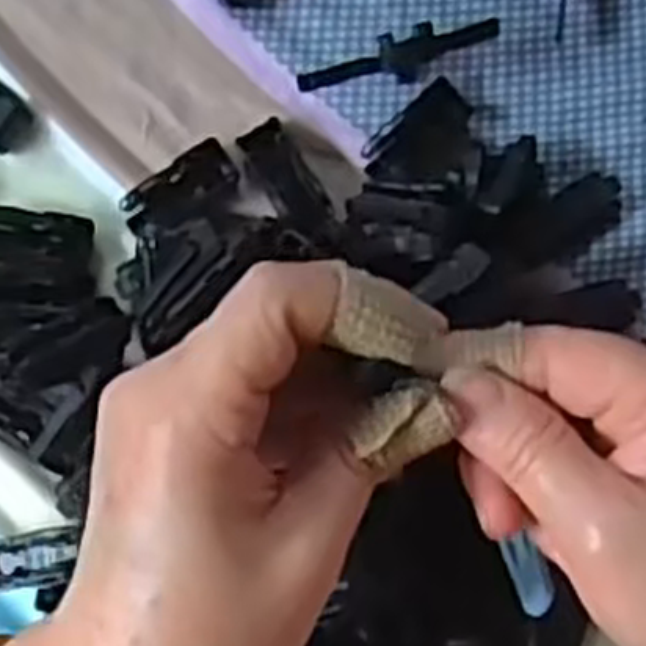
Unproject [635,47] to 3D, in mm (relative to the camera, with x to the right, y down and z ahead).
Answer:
(130, -114, 513)

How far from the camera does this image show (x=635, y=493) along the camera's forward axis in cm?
27.7

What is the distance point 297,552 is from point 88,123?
27.7 centimetres

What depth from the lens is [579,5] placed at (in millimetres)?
513

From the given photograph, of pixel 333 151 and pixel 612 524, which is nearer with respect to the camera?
pixel 612 524

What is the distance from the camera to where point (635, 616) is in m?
0.28

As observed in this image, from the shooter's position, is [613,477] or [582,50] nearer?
[613,477]

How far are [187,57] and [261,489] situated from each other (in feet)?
0.90

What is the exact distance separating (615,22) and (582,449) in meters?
0.28

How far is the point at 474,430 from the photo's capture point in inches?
11.67

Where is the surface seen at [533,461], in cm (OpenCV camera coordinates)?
(4.9, 3.2, 28.9)

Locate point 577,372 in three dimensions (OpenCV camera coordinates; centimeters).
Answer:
(6.0, 1.2, 29.3)

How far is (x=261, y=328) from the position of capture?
26.5 cm

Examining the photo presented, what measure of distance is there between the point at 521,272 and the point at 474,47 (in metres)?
0.10

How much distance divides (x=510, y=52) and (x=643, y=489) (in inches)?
10.95

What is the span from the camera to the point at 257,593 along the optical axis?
0.888ft

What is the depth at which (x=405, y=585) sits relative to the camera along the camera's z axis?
1.471 ft

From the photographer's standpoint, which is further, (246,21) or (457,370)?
(246,21)

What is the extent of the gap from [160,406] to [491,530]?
0.09 meters

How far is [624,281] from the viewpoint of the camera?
502 mm

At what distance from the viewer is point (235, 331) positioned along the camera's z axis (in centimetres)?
26.5
